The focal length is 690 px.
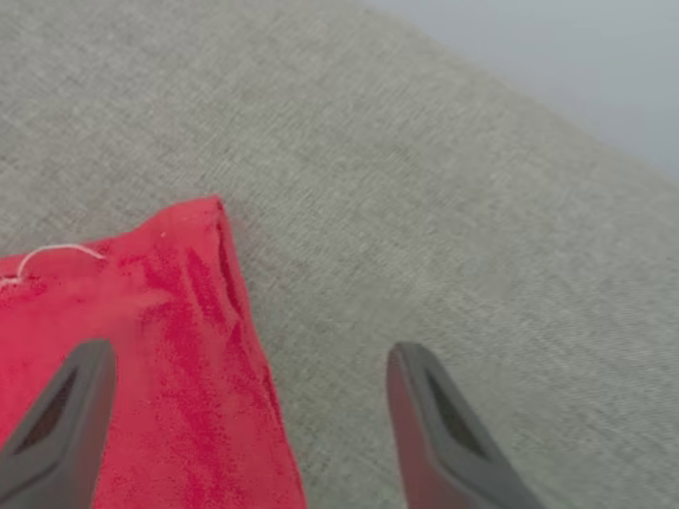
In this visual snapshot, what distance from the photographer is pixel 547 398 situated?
20.0 centimetres

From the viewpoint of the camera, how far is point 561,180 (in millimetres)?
241

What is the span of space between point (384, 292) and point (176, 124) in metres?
0.08

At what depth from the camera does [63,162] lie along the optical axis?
0.638 ft

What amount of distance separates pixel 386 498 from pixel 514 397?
0.05 meters

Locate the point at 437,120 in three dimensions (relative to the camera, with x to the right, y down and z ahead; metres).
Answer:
(0.032, -0.045, 0.239)

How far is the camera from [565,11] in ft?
1.15

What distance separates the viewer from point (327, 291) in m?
0.20

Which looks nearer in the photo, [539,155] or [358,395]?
[358,395]

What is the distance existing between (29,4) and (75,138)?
2.26 inches

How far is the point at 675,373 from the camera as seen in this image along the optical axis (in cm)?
21.5

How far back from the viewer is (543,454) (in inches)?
7.57

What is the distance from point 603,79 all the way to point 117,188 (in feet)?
0.89

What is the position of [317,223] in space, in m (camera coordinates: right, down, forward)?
(-0.007, -0.009, 0.205)

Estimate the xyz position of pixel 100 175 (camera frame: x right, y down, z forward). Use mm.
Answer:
(-69, -23, 195)

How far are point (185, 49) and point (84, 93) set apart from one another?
1.51 inches

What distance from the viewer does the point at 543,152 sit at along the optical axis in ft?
0.80

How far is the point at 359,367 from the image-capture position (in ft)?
0.62
